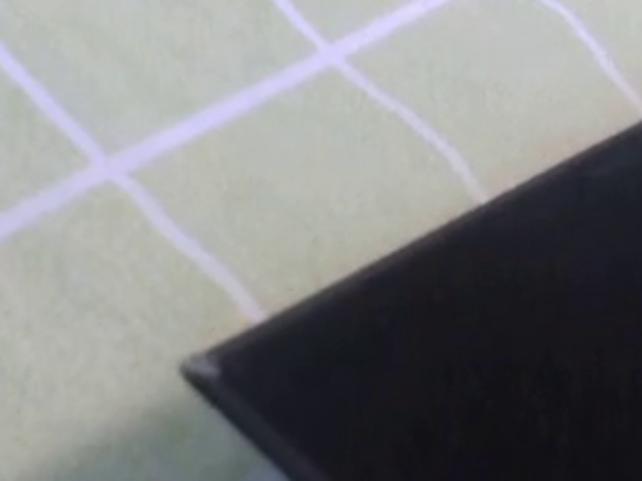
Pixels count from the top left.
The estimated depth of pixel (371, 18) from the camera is 21.7 cm.
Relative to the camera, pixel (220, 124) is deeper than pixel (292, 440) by 7.4 cm.
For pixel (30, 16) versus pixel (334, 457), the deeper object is pixel (30, 16).
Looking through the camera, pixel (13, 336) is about 15.1 cm away.
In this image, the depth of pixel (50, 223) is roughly 16.3 cm.
